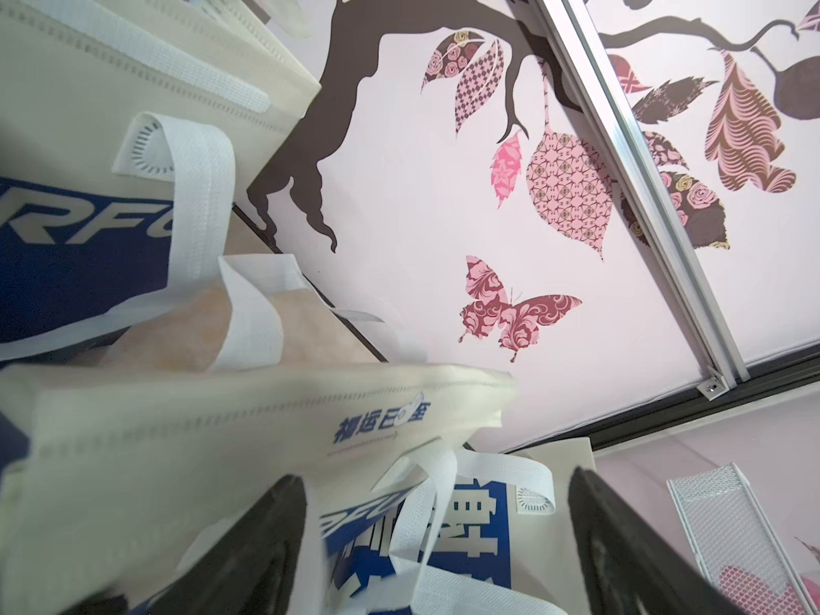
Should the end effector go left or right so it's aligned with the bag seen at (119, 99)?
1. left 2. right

1

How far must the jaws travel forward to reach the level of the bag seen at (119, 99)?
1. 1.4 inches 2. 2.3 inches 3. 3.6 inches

3

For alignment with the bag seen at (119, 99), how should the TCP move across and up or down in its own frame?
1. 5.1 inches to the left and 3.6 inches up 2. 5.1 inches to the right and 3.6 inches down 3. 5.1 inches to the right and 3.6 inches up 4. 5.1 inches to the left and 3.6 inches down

1

